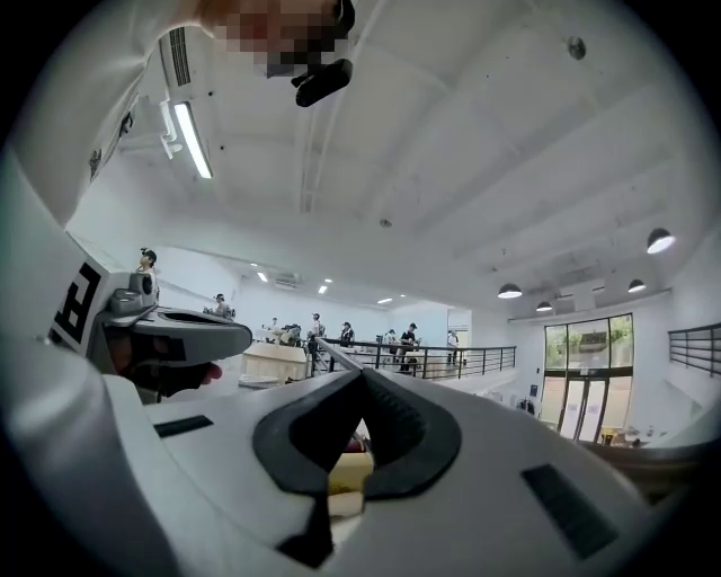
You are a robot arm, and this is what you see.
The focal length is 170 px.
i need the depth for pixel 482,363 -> Approximately 14.4 feet.
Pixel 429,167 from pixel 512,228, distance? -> Approximately 7.5 feet.
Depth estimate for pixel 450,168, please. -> Approximately 7.1 feet.
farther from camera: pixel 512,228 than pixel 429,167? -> Yes.
